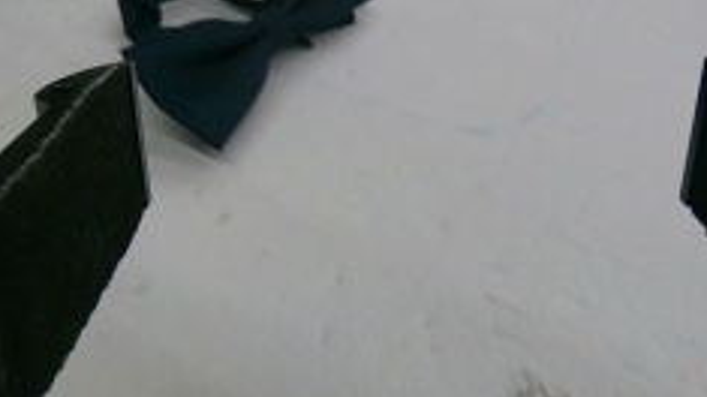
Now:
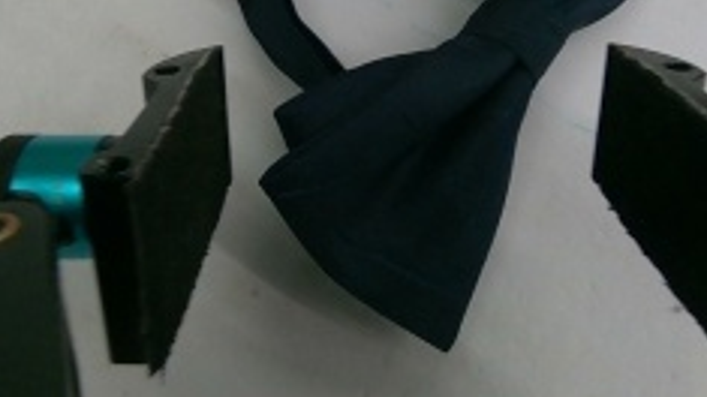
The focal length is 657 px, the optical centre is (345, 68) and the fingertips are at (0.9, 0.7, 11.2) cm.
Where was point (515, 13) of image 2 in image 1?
[266, 15]
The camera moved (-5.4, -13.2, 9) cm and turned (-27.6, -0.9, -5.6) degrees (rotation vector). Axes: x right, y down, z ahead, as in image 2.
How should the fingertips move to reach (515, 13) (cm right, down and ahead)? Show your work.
In image 1: (266, 15)
Lens distortion: small
Without the rotation = (266, 15) rotated by (27.6, 0.9, 5.6) degrees = (287, -354)
Disparity in y = -354 - 13 = -367 px
Pixels from centre = -354 - 68 = -422 px
Depth = (focal length * move down - pixels from centre * move ahead) / disparity = (657 * (-13.2) - (-422) * 9) / (-367) = (-8672.4 - (-3798)) / (-367) = -4874.4 / (-367) = 13.3 cm
Right of the camera = (x - centre x) * depth / focal length = (515 - 345) * 13.3 / 657 = 3.4 cm
Down from the camera = (y - centre y) * depth / focal length = (13 - 68) * 13.3 / 657 = -1.1 cm
From the fingertips = (right, down, depth) - fingertips = (3.4, -1.1, 13.3) - (0.9, 0.7, 11.2) = (2.5, -1.8, 2.1) cm
If I closed now, would that point be between the fingertips? no
